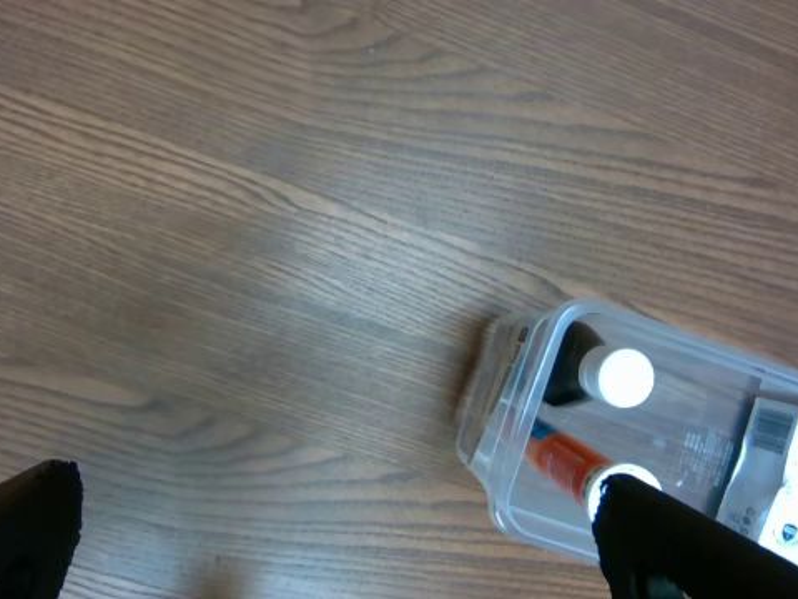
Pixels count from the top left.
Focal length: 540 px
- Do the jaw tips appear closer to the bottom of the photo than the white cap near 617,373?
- Yes.
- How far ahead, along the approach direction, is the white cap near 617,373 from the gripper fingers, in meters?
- Around 0.153 m to go.
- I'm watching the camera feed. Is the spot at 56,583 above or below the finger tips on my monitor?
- The spot at 56,583 appears below the finger tips in the shot.
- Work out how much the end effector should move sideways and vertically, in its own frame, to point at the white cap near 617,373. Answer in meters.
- Move the gripper 0.139 m right and 0.077 m down.
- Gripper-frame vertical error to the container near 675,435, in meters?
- The gripper's vertical error to the container near 675,435, expressed in its own frame, is 0.190 m down.
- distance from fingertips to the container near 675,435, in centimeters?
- Approximately 39.6 cm.
